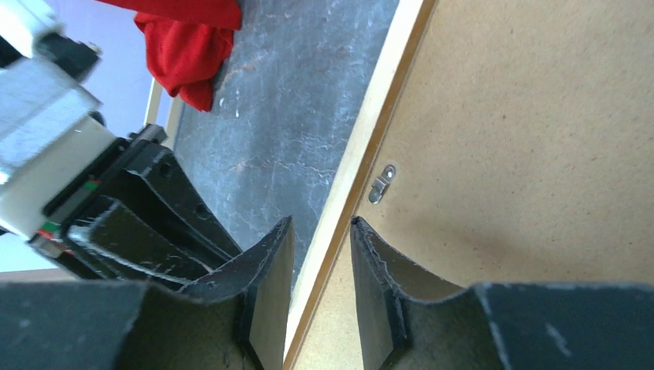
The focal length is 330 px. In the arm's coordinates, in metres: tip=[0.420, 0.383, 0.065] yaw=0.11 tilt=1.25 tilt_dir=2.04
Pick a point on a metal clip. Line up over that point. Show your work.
Metal clip: at (382, 181)
Spot straight below the gripper: (376, 228)
Gap right in the image ≈ 0.009 m
Gap up in the image ≈ 0.023 m
Image right, in the arm's axes = (cos(yaw), sin(yaw)) = (cos(0.11), sin(0.11)) = (0.994, 0.110)
Image up, in the arm's axes = (-sin(yaw), cos(yaw)) = (-0.110, 0.994)
Move = gap right * image right + gap up * image up = 0.009 * (0.994, 0.110) + 0.023 * (-0.110, 0.994) = (0.006, 0.024) m
Target = tip + move = (0.420, 0.383) + (0.006, 0.024) = (0.426, 0.407) m
Distance to move = sqrt(0.006^2 + 0.024^2) = 0.025 m
Lined up to begin with (within 0.02 m)? 0.025 >= 0.02, so no
